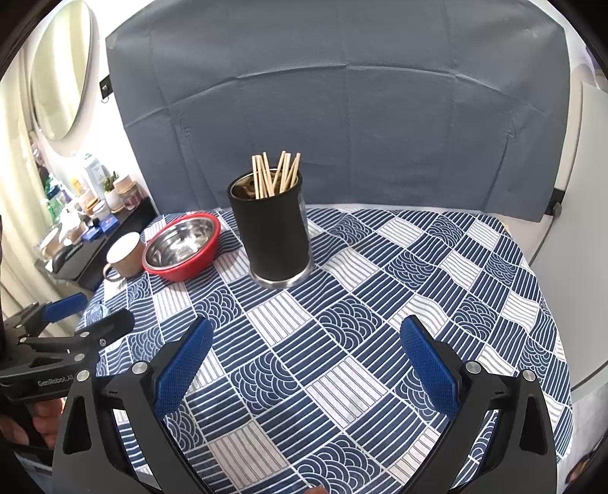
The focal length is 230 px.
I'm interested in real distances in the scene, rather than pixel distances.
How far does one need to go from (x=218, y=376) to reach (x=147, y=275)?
0.289m

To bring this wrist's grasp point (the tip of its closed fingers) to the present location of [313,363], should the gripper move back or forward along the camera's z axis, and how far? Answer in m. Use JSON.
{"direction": "forward", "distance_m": 0.149}

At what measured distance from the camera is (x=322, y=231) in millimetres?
472

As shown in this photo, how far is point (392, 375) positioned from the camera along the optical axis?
249 millimetres

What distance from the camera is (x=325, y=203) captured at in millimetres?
526

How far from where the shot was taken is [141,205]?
564mm

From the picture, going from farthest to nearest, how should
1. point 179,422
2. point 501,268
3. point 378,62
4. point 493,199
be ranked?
point 493,199
point 501,268
point 378,62
point 179,422

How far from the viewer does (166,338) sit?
1.049ft

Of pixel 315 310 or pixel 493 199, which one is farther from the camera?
pixel 493 199

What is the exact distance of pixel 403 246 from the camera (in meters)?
0.413

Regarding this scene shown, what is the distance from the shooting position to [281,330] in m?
0.321

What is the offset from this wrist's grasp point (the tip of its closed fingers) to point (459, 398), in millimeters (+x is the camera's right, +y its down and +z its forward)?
(54, 15, -72)

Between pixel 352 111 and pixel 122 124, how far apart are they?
23.35 inches

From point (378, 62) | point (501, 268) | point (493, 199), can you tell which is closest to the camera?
point (378, 62)

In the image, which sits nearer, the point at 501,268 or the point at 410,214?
the point at 501,268

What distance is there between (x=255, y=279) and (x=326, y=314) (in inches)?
5.41

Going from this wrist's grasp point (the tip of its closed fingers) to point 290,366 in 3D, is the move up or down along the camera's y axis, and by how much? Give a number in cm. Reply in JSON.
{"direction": "down", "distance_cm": 10.8}

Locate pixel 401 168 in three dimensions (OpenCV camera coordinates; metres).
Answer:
(0.203, -0.176, 0.431)

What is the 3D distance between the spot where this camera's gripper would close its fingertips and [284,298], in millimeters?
236

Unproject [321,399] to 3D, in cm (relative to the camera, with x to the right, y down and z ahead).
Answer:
(2.2, 17.5, 24.1)

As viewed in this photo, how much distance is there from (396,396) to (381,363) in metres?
0.049

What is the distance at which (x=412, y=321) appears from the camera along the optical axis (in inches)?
4.17

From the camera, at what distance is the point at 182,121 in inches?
16.45

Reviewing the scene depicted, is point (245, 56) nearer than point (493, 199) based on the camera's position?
Yes

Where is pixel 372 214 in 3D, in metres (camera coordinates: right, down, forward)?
(0.153, -0.085, 0.491)

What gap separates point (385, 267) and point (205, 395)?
344 mm

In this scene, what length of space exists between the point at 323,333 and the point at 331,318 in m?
0.026
